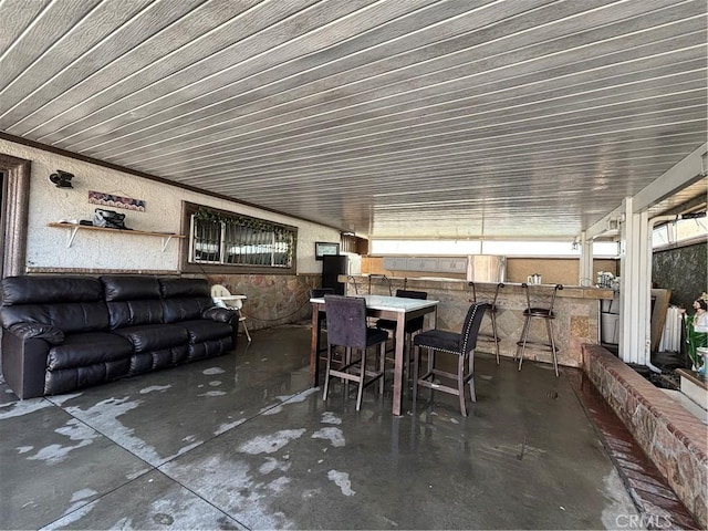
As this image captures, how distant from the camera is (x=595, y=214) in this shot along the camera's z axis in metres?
5.84

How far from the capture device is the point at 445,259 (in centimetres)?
998

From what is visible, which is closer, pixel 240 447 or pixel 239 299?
pixel 240 447

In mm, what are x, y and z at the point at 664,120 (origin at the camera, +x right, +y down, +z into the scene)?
(2311, -1084, 2410)

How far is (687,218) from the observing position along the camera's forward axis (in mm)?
4090

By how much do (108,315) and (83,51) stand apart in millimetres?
2921

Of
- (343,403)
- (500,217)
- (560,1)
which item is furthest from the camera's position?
(500,217)

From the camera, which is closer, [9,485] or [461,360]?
[9,485]

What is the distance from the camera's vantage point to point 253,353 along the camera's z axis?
4.80 m

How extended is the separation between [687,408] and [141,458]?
388 centimetres

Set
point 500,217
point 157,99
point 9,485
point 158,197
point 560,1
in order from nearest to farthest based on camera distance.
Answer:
point 560,1 < point 9,485 < point 157,99 < point 158,197 < point 500,217

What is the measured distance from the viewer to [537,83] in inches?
80.7

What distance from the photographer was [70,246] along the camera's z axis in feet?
13.1

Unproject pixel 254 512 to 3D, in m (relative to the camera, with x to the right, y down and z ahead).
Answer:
(-0.50, 1.25, 1.64)

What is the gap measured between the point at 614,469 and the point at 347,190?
13.9ft

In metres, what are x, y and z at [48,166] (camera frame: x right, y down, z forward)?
(-3.58, -1.16, 3.79)

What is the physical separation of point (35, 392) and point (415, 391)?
352cm

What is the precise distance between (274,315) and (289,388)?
380 cm

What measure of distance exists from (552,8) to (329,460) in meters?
2.75

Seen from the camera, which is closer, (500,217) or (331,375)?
(331,375)

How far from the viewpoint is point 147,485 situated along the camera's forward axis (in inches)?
71.7

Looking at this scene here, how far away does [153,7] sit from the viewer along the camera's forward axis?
1.61 metres

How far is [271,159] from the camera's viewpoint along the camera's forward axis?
12.6ft
